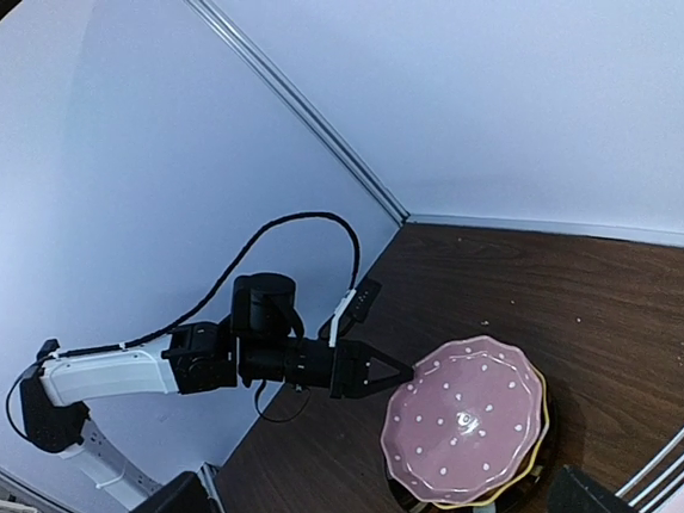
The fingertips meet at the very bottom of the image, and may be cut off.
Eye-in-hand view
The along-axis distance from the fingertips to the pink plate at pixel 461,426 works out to 259 mm.
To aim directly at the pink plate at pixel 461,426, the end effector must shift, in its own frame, down.
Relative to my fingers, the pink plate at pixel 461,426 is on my right.
